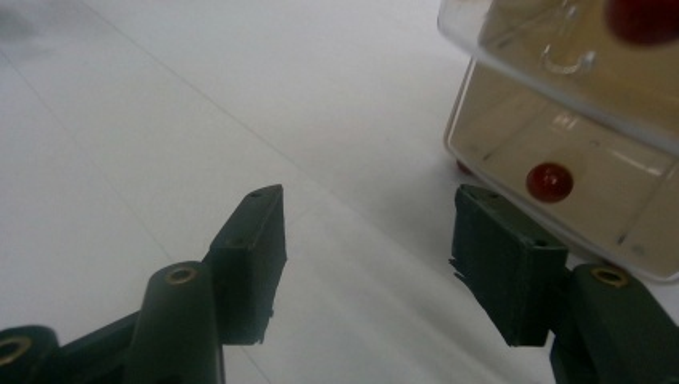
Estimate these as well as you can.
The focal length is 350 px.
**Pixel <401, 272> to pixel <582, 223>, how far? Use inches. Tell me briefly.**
A string stretched from pixel <401, 272> to pixel <582, 223> would measure 3.8 in.

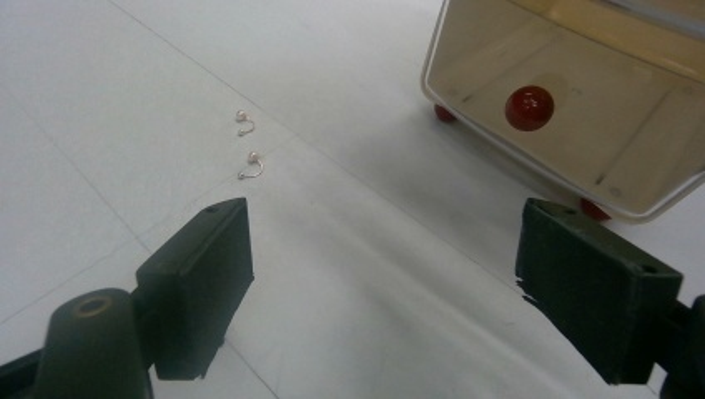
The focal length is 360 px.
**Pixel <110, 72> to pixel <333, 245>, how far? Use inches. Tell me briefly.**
A string stretched from pixel <110, 72> to pixel <333, 245> would measure 7.2 in.

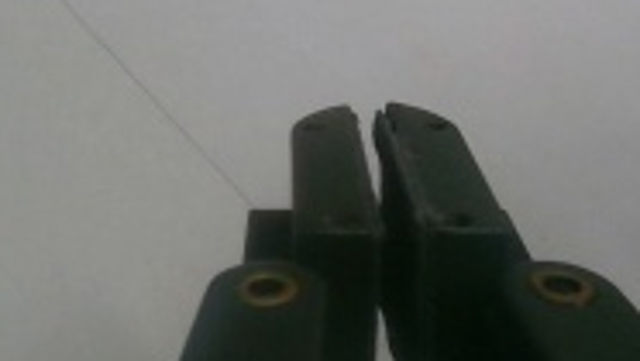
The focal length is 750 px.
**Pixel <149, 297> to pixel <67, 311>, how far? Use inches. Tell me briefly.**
A string stretched from pixel <149, 297> to pixel <67, 311> would measure 1.0 in.

